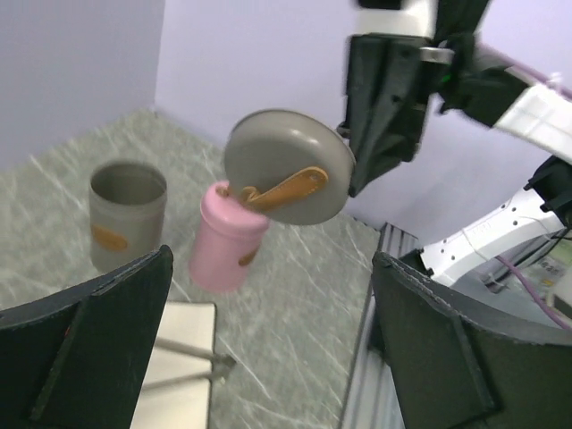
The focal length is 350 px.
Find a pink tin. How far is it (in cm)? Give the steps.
Location: (231, 230)
Edges: (199, 228), (255, 253)
Apparent span = sqrt((255 - 199)**2 + (253 - 228)**2) = 61 px
True span ~ 9.3 cm
Distance = focal length * true span / apparent span = 350 * 9.3 / 61 = 53.4 cm
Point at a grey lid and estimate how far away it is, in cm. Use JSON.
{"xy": [273, 143], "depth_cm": 26.1}
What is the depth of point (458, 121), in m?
0.73
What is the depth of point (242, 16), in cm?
76.5
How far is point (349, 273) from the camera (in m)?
0.74
